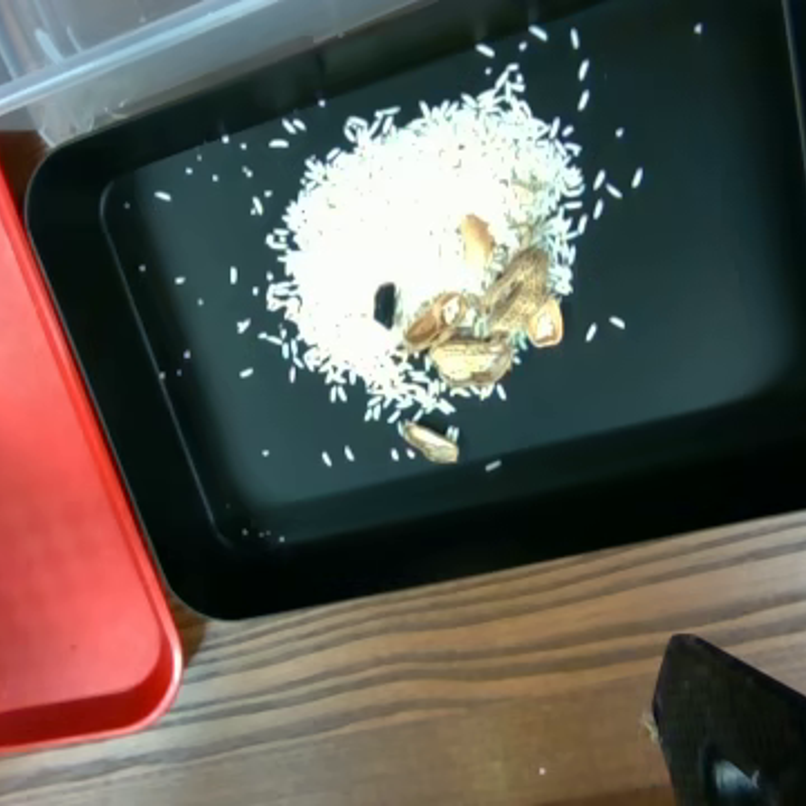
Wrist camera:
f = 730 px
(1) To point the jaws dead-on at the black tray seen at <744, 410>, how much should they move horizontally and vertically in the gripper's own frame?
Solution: right by 16.2 cm / down by 4.3 cm
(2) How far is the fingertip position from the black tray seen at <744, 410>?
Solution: about 24.0 cm
